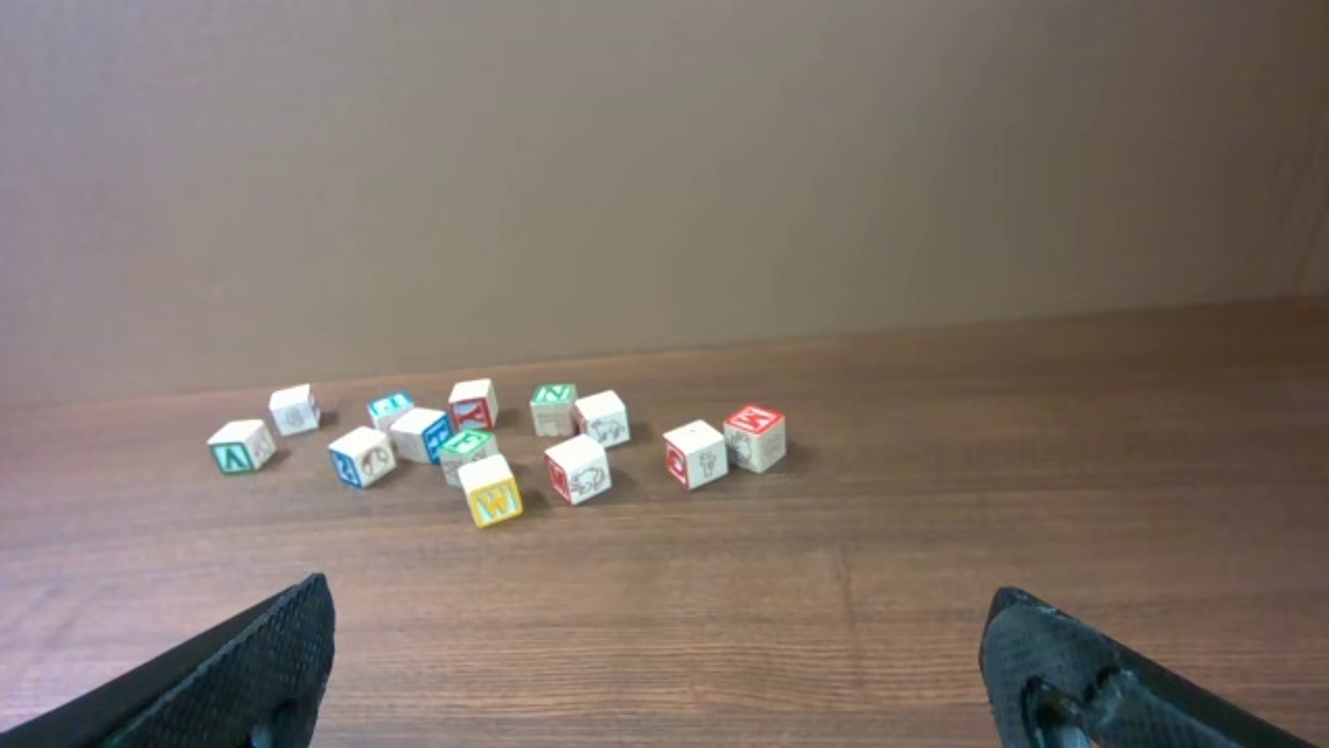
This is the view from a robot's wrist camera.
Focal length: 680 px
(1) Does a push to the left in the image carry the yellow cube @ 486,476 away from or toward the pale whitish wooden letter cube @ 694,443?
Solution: Away from.
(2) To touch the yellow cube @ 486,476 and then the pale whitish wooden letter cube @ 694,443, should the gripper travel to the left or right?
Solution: Right.
